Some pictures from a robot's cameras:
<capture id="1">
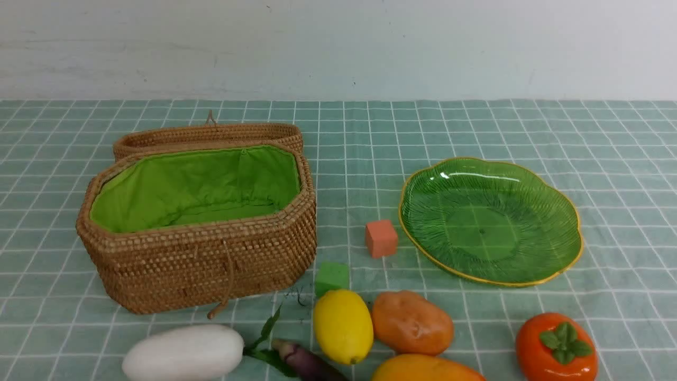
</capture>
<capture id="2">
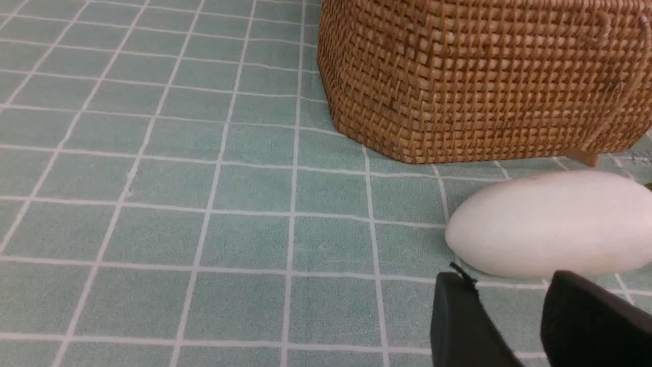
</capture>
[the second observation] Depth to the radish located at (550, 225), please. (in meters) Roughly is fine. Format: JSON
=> {"answer_m": 0.23}
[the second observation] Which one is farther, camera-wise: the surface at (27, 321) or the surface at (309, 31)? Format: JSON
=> {"answer": "surface at (309, 31)"}
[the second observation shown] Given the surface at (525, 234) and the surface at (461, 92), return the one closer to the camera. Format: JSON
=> {"answer": "surface at (525, 234)"}
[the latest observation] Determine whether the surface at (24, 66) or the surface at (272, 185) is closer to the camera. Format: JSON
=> {"answer": "surface at (272, 185)"}
